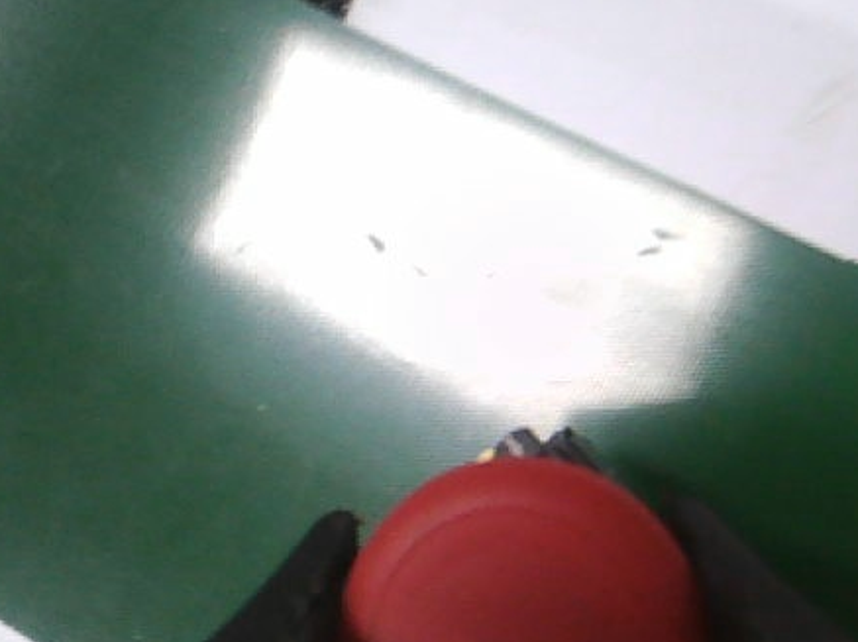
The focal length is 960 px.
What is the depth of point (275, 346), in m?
0.209
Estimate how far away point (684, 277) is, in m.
0.197
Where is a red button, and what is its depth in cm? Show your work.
Pixel: (523, 639)
Edges: (344, 620), (703, 620)
Apparent size = 703 − 344 = 359 px
True size ≈ 3.4 cm
Distance = focal length × true size / apparent size = 960 × 3.4 / 359 = 9.1 cm
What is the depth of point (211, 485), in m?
0.207
